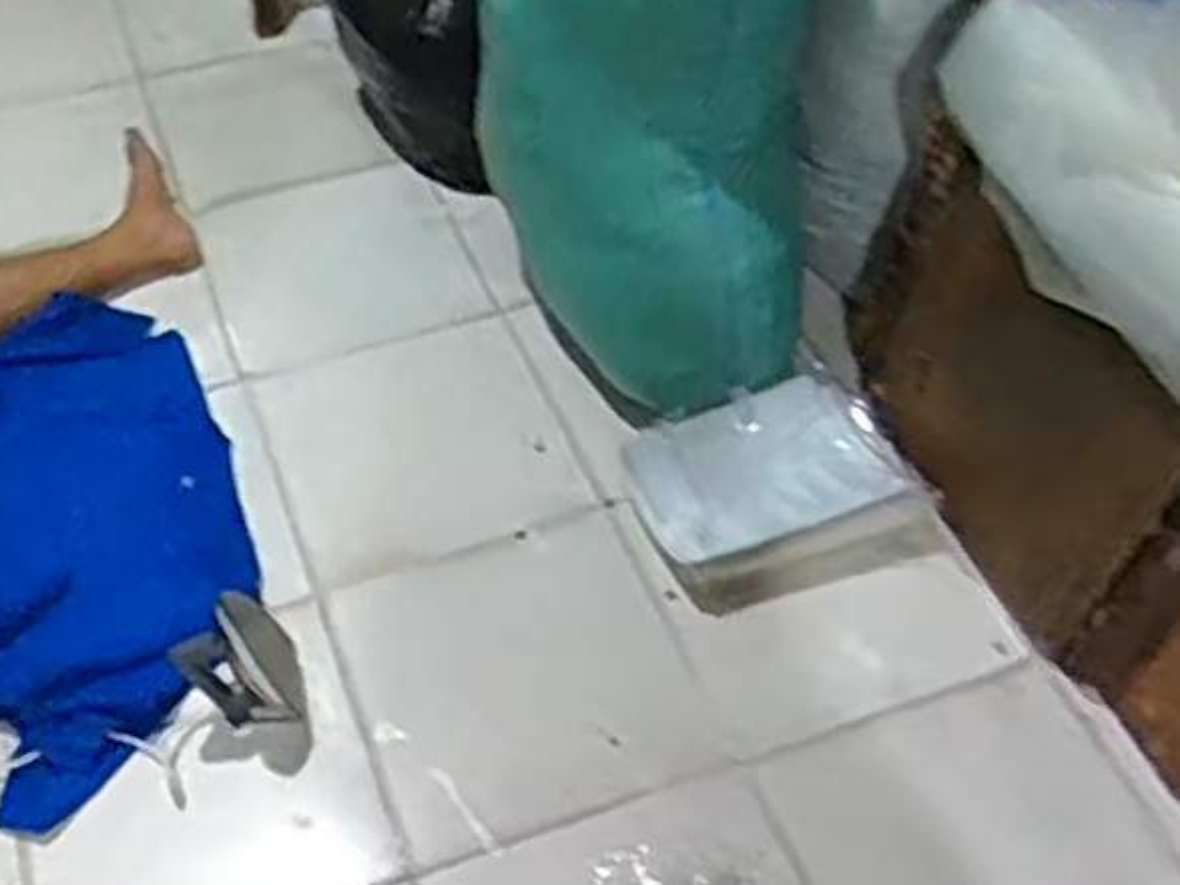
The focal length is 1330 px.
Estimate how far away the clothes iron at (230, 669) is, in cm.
152.5
